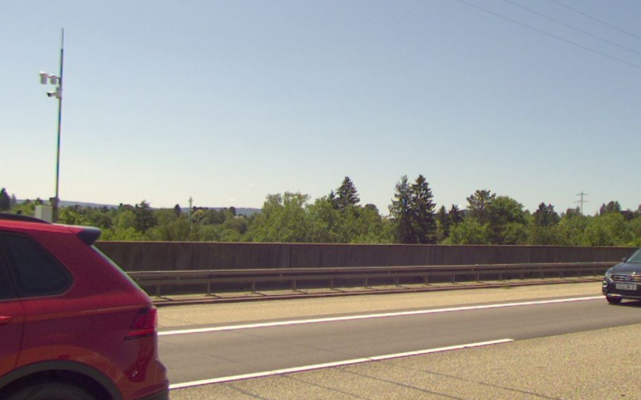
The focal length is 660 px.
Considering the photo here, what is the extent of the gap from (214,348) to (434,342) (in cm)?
319

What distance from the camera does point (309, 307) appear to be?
15.1 meters

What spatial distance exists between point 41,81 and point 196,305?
5.96 metres

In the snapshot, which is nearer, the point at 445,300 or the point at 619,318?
the point at 619,318

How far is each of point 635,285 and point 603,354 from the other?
831 centimetres

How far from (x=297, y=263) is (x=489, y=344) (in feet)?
35.0

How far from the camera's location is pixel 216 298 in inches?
640

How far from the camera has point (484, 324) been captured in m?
11.9

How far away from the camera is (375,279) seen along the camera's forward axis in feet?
70.8

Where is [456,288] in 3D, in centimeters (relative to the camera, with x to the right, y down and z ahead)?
(442, 278, 2124)

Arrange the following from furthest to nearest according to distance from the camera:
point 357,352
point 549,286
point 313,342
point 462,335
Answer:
point 549,286, point 462,335, point 313,342, point 357,352

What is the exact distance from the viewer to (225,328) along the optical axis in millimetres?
11859

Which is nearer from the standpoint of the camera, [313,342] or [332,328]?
[313,342]

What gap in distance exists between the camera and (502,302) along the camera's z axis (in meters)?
16.5

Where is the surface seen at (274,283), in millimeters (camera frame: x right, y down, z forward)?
(-1313, 2350, 19233)

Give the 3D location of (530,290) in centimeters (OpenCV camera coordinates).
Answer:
(672, 279, 2073)

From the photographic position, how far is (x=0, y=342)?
11.7ft

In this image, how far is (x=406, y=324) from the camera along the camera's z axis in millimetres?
11776

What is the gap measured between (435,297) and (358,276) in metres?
2.53

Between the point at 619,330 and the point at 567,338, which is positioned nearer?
the point at 567,338

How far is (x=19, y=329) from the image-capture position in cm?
364

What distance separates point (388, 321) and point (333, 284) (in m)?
8.15

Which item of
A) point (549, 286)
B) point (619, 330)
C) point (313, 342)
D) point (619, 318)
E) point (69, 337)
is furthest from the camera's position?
point (549, 286)
